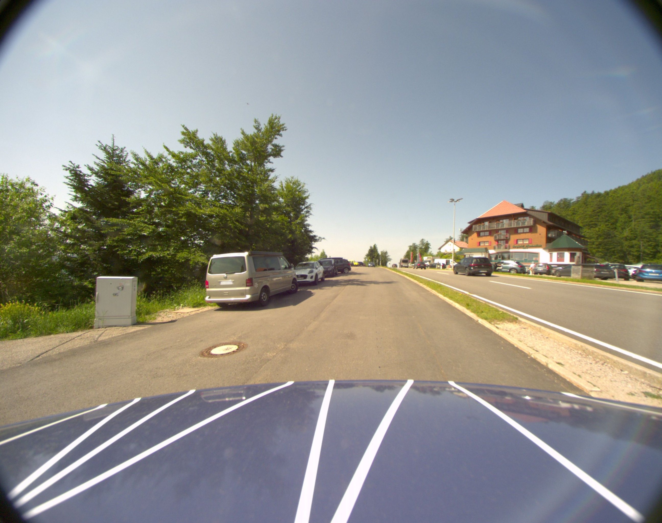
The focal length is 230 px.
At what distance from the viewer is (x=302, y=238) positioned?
808 inches

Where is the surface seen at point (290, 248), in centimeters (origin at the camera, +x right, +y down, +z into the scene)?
(-356, -135, 1985)

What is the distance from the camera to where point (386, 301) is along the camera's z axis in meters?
9.01

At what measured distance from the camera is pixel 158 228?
41.8 feet

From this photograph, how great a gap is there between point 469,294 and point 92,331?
41.8 ft

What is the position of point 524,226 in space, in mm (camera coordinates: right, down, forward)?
(50039, -9781, 60339)

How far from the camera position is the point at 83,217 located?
10380 mm

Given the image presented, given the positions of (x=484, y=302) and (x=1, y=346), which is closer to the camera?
(x=1, y=346)

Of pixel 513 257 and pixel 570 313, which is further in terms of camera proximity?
pixel 513 257

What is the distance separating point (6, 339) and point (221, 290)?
4592mm

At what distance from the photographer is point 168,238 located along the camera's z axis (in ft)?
43.0

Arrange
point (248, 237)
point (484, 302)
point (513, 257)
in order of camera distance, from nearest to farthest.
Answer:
point (484, 302)
point (248, 237)
point (513, 257)

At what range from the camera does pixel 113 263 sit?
472 inches

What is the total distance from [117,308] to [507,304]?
38.4 ft

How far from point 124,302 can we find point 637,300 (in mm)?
16626

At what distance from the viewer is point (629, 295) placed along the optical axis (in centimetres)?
953

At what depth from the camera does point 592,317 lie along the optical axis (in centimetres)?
610

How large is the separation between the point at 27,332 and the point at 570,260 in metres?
77.4

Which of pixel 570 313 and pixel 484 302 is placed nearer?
pixel 570 313

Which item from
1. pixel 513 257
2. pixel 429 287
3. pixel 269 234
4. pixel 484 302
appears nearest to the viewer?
pixel 484 302

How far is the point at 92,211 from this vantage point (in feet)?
35.5

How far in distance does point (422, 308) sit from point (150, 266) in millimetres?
13271

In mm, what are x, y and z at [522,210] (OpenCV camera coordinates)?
(48575, -13621, 59428)
